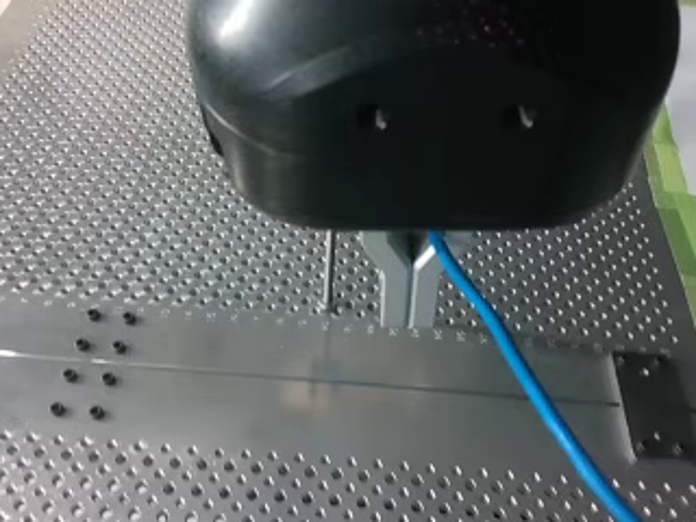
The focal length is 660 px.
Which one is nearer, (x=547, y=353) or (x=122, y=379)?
(x=122, y=379)

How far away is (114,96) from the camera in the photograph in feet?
2.515

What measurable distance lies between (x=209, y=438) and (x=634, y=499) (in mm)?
324

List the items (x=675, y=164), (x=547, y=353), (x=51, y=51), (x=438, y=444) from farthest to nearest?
(x=51, y=51), (x=675, y=164), (x=547, y=353), (x=438, y=444)

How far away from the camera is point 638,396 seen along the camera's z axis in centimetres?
54.1

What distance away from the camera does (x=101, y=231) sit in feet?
2.079

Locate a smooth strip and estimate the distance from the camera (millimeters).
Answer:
(270, 368), 546 millimeters

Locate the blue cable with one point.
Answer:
(520,368)

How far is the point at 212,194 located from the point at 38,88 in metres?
0.268

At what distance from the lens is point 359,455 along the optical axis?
0.500 meters

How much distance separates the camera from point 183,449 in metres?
0.497

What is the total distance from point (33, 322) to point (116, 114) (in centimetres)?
28.4

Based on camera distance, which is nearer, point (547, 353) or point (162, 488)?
point (162, 488)

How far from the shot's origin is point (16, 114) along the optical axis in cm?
73.8

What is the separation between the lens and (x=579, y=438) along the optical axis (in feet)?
1.702

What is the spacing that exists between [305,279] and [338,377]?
107 mm

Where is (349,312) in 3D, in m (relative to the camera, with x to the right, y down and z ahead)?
(0.001, 0.046, 0.587)

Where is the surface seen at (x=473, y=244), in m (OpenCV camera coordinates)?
(0.123, -0.016, 0.648)

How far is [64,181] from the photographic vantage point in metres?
0.674
